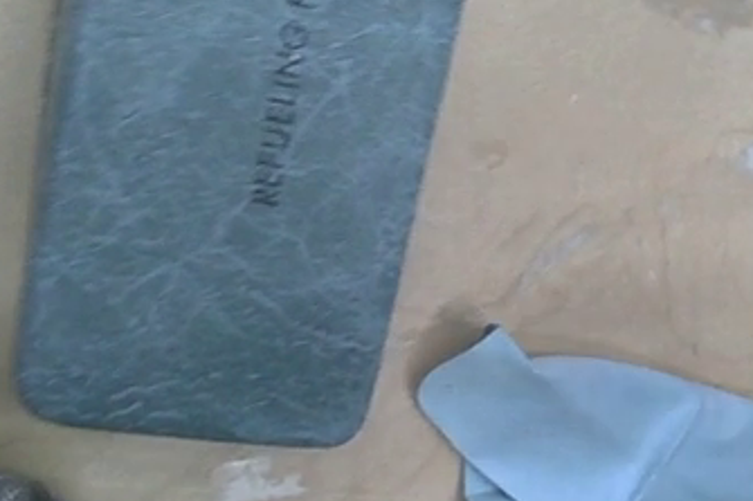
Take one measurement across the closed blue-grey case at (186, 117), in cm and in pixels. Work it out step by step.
Physical span ≈ 6.5 cm
Edges: (49, 100), (427, 149)
Span in the image = √((427 − 49)² + (149 − 100)²) = 381 px
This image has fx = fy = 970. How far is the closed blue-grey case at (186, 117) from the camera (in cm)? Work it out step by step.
Depth = focal length × physical span ÷ span in the image = 970 × 6.5 ÷ 381 = 16.5 cm
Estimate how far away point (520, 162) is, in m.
0.229
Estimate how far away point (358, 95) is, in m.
0.172
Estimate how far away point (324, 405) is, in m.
0.187
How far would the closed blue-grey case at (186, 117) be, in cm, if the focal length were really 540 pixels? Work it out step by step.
Depth = focal length × physical span ÷ span in the image = 540 × 6.5 ÷ 381 = 9.2 cm
